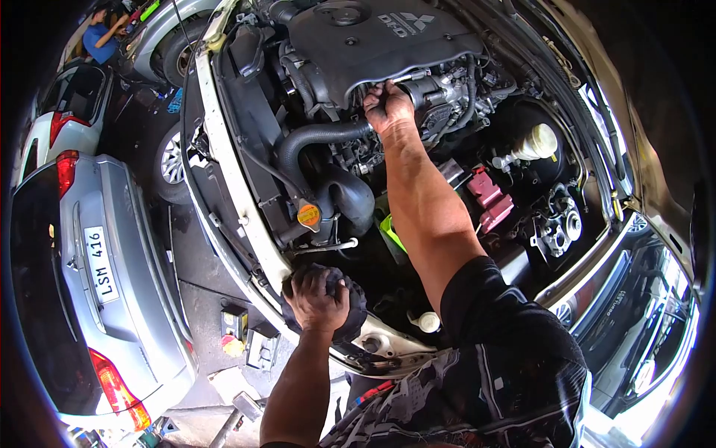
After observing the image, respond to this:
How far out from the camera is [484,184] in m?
0.407

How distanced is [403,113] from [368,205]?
0.223 m

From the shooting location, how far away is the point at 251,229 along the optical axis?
0.461 m

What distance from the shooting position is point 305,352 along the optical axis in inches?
13.86

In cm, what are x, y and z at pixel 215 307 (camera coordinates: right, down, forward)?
(-120.3, 61.2, 158.9)

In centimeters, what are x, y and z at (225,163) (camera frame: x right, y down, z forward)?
(-31.9, -17.0, 46.6)

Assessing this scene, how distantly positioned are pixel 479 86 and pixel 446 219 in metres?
0.400

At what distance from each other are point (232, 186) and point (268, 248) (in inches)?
6.80

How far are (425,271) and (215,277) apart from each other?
1.852 m

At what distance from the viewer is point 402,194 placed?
32.3 cm

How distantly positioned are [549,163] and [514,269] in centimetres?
33.3

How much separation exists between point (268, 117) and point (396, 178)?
0.351m

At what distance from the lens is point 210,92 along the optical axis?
0.469 meters

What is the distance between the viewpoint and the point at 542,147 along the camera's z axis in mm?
364

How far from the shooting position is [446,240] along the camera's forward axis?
27.5 cm

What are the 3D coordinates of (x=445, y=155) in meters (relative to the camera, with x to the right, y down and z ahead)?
(0.378, -0.340, 0.903)

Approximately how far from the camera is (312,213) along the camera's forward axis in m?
0.401

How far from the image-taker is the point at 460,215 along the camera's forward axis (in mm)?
290
